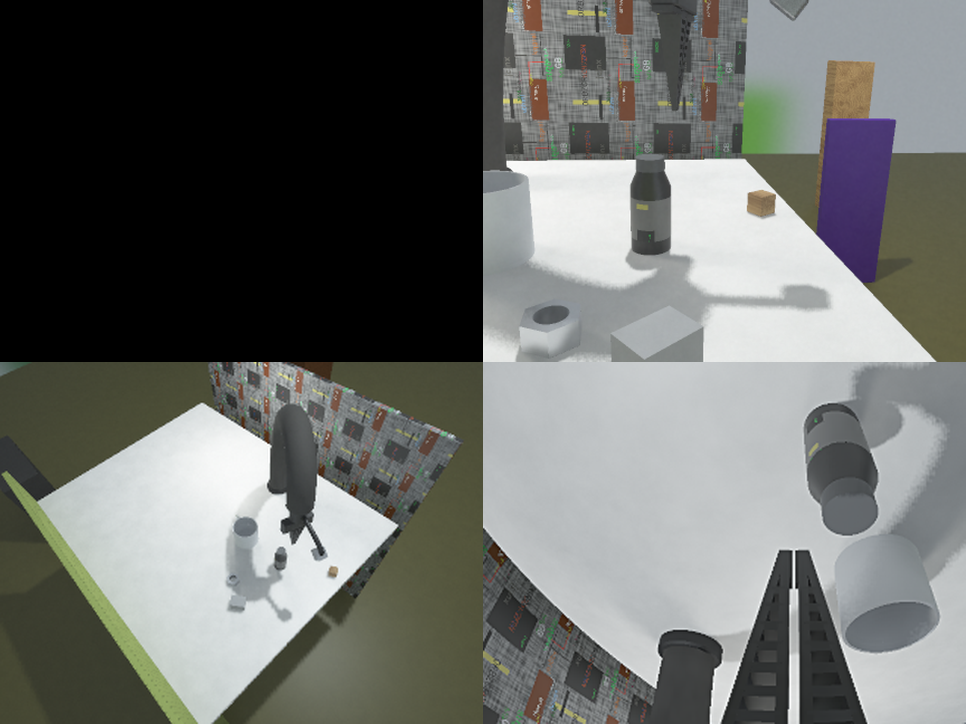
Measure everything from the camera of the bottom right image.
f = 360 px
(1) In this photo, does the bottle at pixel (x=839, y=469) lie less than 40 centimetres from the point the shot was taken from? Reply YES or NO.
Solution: YES.
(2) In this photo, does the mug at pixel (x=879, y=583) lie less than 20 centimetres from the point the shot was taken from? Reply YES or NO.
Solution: NO.
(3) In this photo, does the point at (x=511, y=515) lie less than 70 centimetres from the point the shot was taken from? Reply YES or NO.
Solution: YES.
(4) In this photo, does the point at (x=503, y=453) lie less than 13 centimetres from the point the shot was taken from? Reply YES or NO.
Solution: NO.
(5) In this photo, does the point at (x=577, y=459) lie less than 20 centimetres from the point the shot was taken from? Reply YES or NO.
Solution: NO.
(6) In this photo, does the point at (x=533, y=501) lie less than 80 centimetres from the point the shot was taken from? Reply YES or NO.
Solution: YES.
